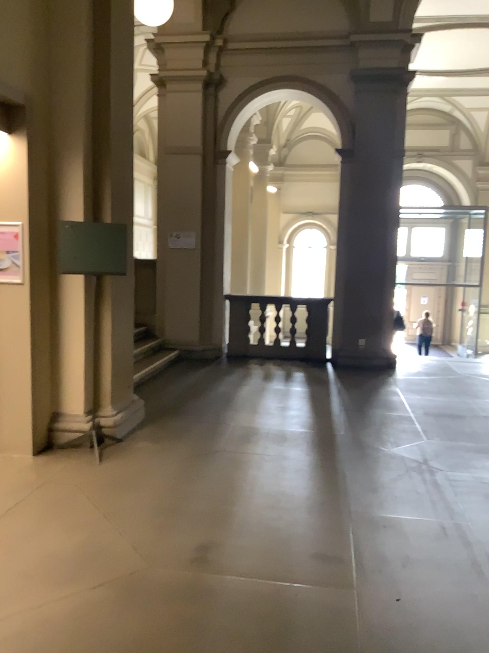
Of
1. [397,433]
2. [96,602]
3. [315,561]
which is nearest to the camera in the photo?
[96,602]

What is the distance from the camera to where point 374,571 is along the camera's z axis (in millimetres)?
2756

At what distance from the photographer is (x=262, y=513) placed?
3350 millimetres

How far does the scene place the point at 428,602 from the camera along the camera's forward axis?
2.53 meters

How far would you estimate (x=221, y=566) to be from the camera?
2.76 metres

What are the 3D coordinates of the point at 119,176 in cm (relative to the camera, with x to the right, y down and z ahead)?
(-108, -124, 474)

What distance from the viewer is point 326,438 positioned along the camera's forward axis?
475 cm

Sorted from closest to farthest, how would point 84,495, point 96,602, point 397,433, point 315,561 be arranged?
1. point 96,602
2. point 315,561
3. point 84,495
4. point 397,433

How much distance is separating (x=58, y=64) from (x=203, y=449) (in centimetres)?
321

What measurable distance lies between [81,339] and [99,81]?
6.80 ft

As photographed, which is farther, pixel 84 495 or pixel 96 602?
pixel 84 495

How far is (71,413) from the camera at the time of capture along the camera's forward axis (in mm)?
4594

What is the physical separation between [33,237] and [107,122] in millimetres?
1150

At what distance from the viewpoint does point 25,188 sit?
4.15 metres

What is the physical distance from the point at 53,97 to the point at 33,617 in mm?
3570

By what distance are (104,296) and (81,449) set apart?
48.6 inches

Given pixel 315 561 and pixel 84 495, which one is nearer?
pixel 315 561

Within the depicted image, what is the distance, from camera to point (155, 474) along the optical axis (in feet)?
12.8

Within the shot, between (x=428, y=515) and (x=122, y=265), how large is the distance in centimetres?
295

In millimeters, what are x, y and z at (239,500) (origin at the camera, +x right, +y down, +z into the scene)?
(-26, 1163, 3520)

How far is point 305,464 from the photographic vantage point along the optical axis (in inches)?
163

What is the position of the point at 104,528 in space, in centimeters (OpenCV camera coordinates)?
(-79, 118, 310)
